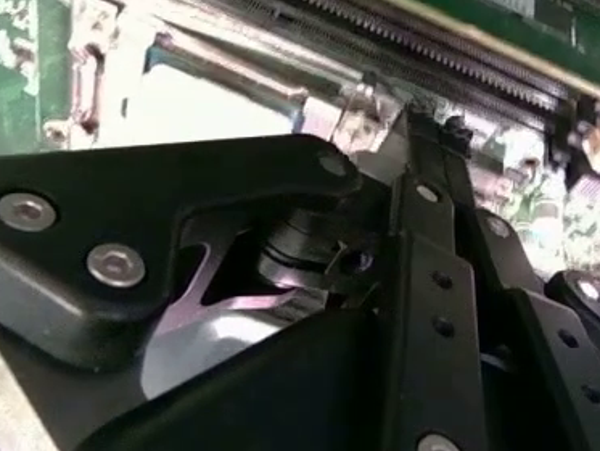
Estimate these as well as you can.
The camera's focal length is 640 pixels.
is the spot at pixel [518, 113] more distant from the lens than the spot at pixel [230, 359]
Yes.
Which is farther out, the spot at pixel [258, 264] or the spot at pixel [155, 121]?
The spot at pixel [155, 121].
Relative to the camera, is the spot at pixel [296, 408] nearer than the spot at pixel [362, 45]?
Yes.
How far is the spot at pixel [377, 144] from where the picture was taken? Roughly is fine.
6 inches.
